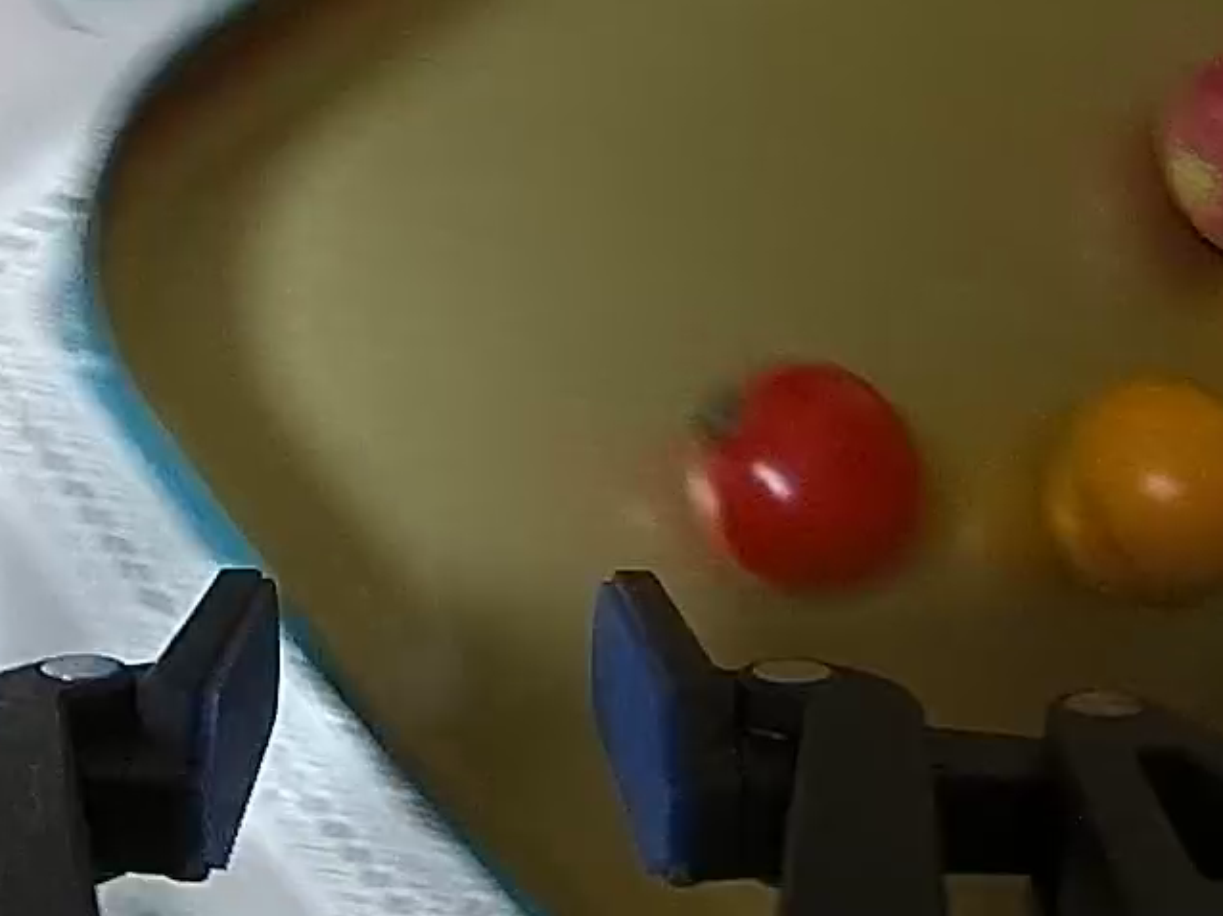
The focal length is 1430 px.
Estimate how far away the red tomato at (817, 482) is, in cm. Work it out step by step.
True size ≈ 3.3 cm
Edges: (753, 578), (879, 392)
Size in the image = √((879 - 753)² + (578 - 392)²) = 225 px
Depth = focal length × true size / size in the image = 1430 × 3.3 / 225 = 21.0 cm
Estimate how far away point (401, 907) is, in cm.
19.8
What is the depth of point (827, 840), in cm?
7.8
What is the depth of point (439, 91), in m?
0.23
